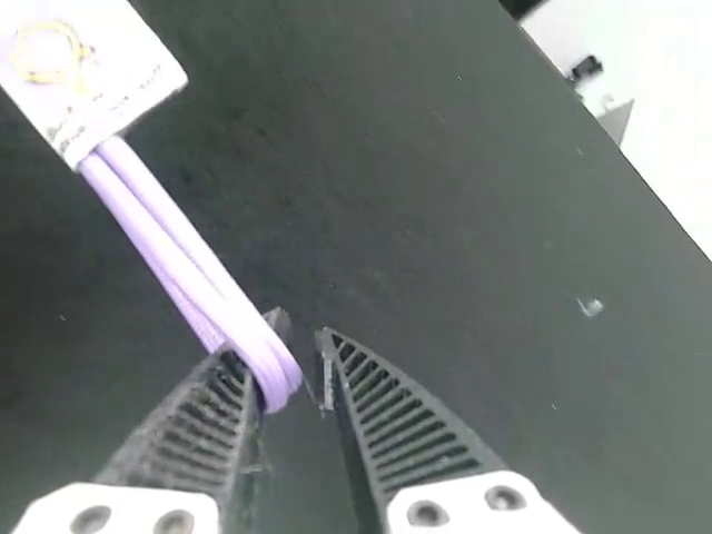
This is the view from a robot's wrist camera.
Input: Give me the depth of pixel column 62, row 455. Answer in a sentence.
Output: The camera sees pixel column 62, row 455 at a depth of 7.4 inches.
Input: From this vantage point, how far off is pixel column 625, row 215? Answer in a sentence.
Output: From the viewpoint of this photo, pixel column 625, row 215 is 16.3 inches away.
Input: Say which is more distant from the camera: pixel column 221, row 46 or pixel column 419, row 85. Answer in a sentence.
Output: As for pixel column 221, row 46 and pixel column 419, row 85, the farther away is pixel column 419, row 85.
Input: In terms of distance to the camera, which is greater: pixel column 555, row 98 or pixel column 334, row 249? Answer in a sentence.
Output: As for pixel column 555, row 98 and pixel column 334, row 249, the farther away is pixel column 555, row 98.
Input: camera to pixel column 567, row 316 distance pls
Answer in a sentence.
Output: As far as I can tell, pixel column 567, row 316 is 13.6 inches from the camera.
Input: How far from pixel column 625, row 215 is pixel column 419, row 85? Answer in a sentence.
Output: The vector from pixel column 419, row 85 to pixel column 625, row 215 has a length of 8.3 inches.
